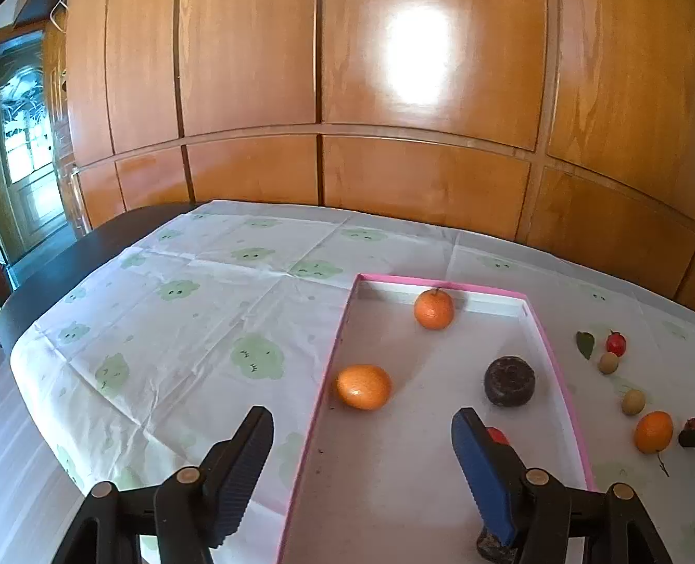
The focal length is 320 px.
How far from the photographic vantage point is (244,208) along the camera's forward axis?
632 millimetres

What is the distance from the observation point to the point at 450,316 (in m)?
0.29

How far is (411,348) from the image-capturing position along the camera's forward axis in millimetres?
282

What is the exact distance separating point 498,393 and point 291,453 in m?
0.16

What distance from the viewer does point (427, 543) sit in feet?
0.45

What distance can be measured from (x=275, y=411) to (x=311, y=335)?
0.301 ft

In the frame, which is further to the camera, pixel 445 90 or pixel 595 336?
pixel 445 90

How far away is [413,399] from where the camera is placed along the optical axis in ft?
0.77

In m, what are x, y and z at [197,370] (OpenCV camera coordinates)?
(-0.141, 0.078, 0.266)

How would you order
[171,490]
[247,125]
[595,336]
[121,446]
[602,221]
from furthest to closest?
[247,125] > [602,221] > [595,336] > [121,446] > [171,490]

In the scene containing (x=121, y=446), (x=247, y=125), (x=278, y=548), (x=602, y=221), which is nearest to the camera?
(x=278, y=548)

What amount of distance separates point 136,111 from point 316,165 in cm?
60.7

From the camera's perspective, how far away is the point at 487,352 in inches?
10.89

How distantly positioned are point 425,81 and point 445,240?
0.893ft

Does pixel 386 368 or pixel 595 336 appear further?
pixel 595 336

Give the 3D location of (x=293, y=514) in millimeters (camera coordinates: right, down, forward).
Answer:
(-32, 128, 142)

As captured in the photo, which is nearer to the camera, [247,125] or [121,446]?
[121,446]

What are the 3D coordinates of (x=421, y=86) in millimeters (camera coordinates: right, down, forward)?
(116, -329, 449)

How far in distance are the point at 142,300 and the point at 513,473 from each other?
0.44 metres

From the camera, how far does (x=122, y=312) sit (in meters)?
0.35

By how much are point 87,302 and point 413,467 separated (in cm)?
49.9

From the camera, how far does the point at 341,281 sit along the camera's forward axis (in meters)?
0.38

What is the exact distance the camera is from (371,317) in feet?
1.04
